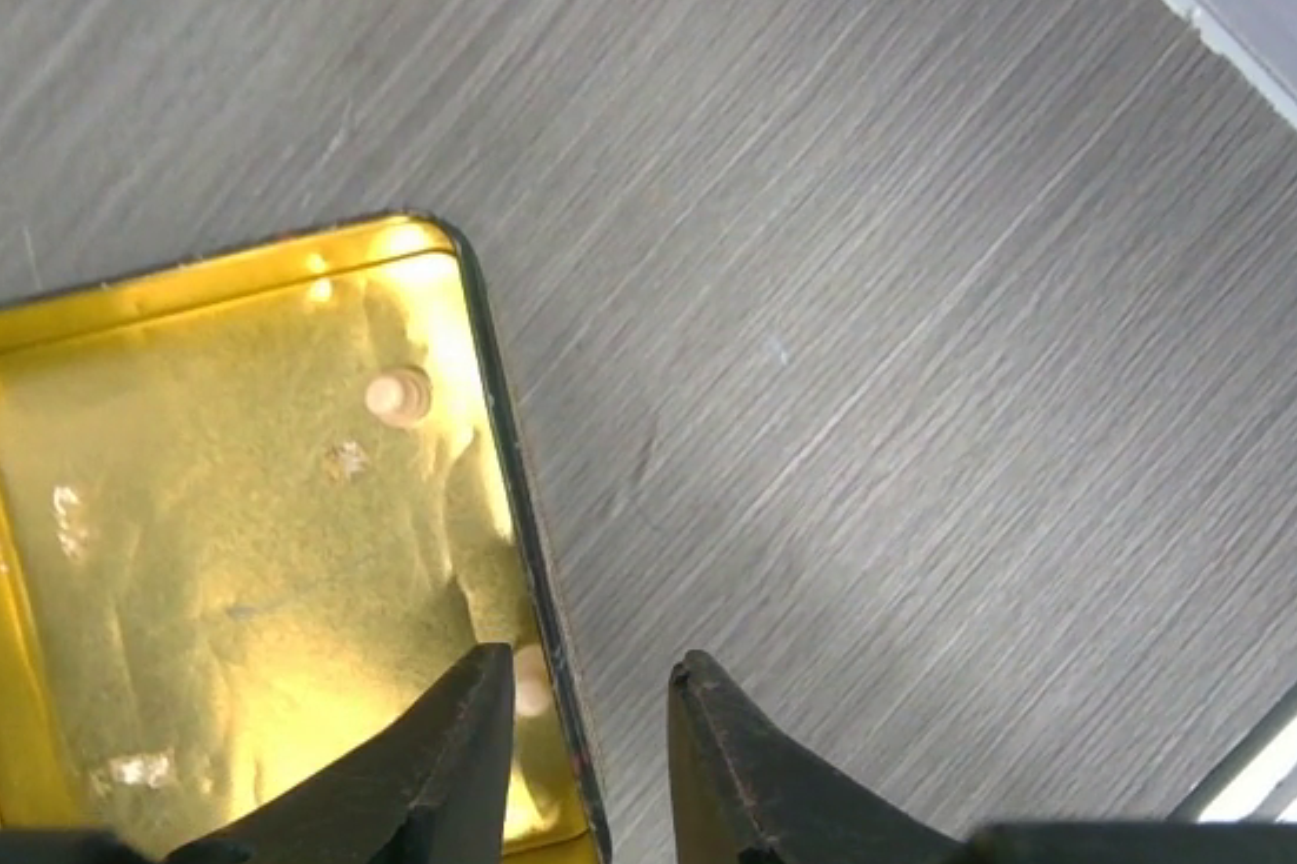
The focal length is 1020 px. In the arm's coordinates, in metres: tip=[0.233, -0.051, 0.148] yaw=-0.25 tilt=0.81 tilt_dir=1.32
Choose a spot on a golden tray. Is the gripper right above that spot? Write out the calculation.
Golden tray: at (149, 490)
Spot straight below the gripper: (596, 584)
Gap right in the image ≈ -0.123 m
Gap up in the image ≈ 0.028 m
Image right, in the arm's axes = (cos(yaw), sin(yaw)) = (cos(-0.25), sin(-0.25)) = (0.969, -0.247)
Image up, in the arm's axes = (-sin(yaw), cos(yaw)) = (0.247, 0.969)
Move = gap right * image right + gap up * image up = -0.123 * (0.969, -0.247) + 0.028 * (0.247, 0.969) = (-0.112, 0.058) m
Goal = tip + move = (0.233, -0.051) + (-0.112, 0.058) = (0.121, 0.007) m
Length of the move = sqrt((-0.112)^2 + 0.058^2) = 0.126 m
Lined up (within 0.02 m)? 0.126 >= 0.02, so no
